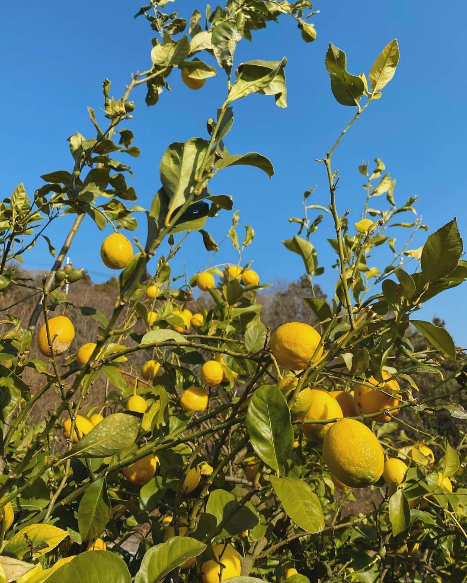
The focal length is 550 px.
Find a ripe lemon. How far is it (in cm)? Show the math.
Location: (353, 453)
Endpoints: (335, 423), (371, 484)
Apparent size = √((371 − 335)² + (484 − 423)²) = 71 px
Real size ≈ 8.3 cm
Distance from the camera = focal length × real size / apparent size = 550 × 8.3 / 71 = 64.3 cm
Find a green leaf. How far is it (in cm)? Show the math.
Location: (270, 426)
Endpoints: (264, 385), (276, 471)
Apparent size = √((276 − 264)² + (471 − 385)²) = 87 px
Real size ≈ 9.3 cm
Distance from the camera = focal length × real size / apparent size = 550 × 9.3 / 87 = 58.8 cm
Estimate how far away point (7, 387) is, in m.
0.785
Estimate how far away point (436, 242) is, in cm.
60.6
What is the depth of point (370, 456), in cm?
64.7
